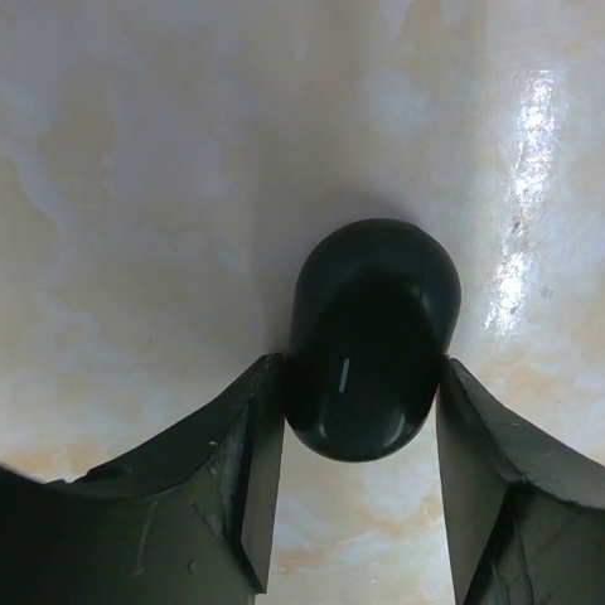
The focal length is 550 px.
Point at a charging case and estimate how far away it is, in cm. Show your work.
Location: (373, 342)
Edges: (292, 328), (443, 353)
Span in the image = sqrt((443 - 292)**2 + (353 - 328)**2) = 153 px
True span ~ 3.7 cm
Distance from the camera = focal length * true span / span in the image = 550 * 3.7 / 153 = 13.3 cm
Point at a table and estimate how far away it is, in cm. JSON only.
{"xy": [67, 189], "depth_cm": 12.2}
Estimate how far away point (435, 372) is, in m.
0.134
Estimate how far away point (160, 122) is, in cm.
11.7
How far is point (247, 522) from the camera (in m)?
0.097
